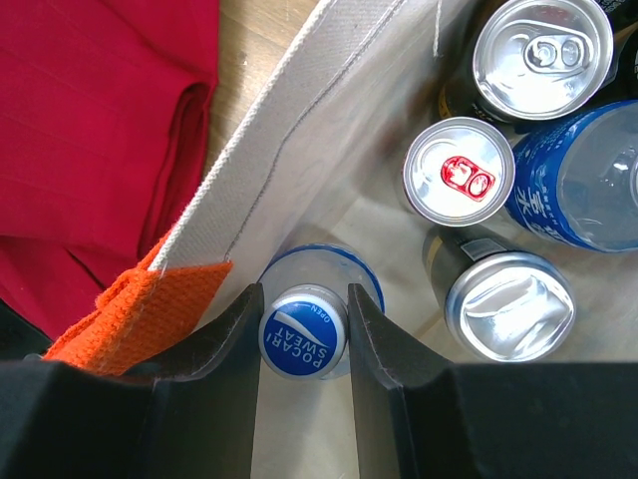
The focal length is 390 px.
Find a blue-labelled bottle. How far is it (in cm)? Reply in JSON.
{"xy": [578, 190], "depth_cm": 14.8}
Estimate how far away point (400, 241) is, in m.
0.322
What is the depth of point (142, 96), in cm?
30.3
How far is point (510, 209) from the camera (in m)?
0.211
